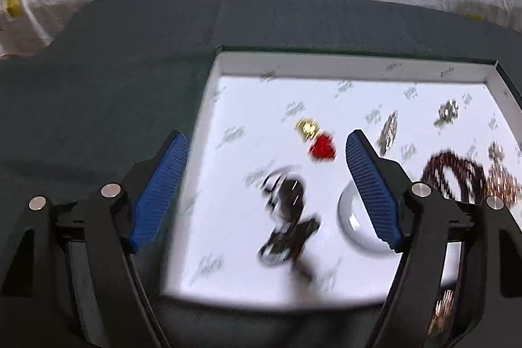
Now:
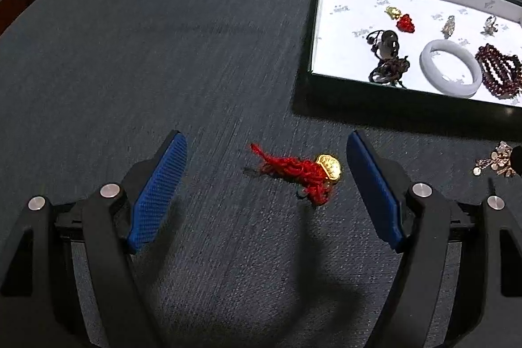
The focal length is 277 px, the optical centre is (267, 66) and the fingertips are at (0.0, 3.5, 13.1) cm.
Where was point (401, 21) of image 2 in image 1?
[315, 145]
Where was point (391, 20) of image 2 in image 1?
[303, 144]
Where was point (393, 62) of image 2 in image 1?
[292, 233]
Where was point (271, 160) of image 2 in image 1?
out of view
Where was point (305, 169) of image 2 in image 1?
out of view
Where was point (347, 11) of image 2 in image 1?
[242, 138]
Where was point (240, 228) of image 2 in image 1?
out of view
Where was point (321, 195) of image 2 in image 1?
out of view
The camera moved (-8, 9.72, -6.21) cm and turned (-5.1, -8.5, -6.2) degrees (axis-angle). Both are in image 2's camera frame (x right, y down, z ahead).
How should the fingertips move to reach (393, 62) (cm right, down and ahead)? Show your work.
Same point in image 1: (292, 233)
Lens distortion: too large to triangulate
Depth ~ 21.9 cm
Right of the camera ~ 10.8 cm
Down from the camera ~ -0.3 cm
Offset = (right, down, depth) - fingertips = (10.8, -0.3, 21.9) - (0.0, 3.5, 13.1) = (10.8, -3.8, 8.8) cm
Would the fingertips close on that exact spot? no
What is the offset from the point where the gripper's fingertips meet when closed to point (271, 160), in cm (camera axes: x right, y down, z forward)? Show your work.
Same point in image 1: out of view, so can't triangulate
Depth ~ 16.0 cm
Right of the camera ~ 0.2 cm
Down from the camera ~ 5.7 cm
Offset = (right, down, depth) - fingertips = (0.2, 5.7, 16.0) - (0.0, 3.5, 13.1) = (0.2, 2.2, 2.9) cm
Would the fingertips close on that exact spot? no
